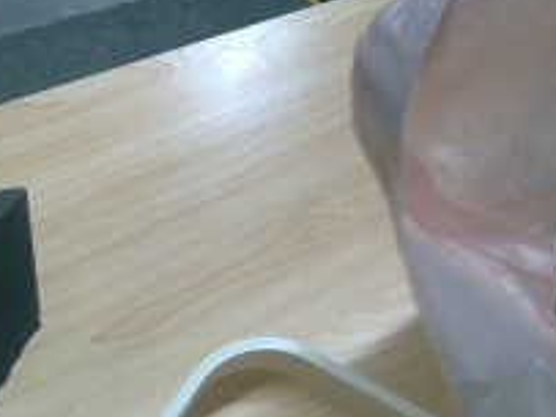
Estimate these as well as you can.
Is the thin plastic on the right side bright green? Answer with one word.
No
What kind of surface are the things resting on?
They are on a light surface with a wood-grain pattern.
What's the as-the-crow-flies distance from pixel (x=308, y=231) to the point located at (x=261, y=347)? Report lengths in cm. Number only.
10.1
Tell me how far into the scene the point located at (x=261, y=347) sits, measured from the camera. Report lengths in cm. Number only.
25.2
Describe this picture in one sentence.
A wood-grain surface is seen up close, with crinkled, translucent pinkish plastic on the right, a curved pale rim at the bottom and a dark object at the left edge.
